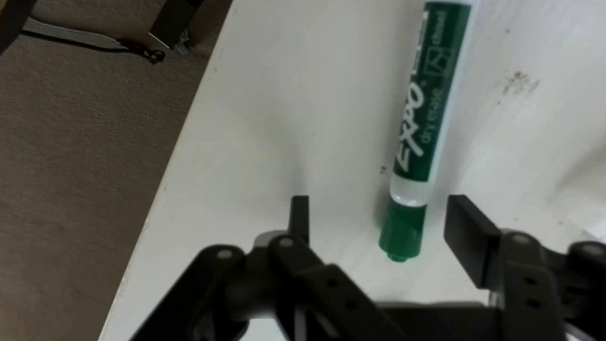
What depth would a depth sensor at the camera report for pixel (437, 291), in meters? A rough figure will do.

0.19 m

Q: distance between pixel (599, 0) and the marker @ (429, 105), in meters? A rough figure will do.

0.08 m

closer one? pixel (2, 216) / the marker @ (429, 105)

The marker @ (429, 105)

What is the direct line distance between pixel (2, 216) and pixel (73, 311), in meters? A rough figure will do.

0.45 m

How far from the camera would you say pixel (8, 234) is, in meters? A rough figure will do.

1.40 m

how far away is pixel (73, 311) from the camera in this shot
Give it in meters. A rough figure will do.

1.55 m

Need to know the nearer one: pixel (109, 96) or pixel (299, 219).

Pixel (299, 219)

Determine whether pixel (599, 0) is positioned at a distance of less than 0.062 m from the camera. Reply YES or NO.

NO

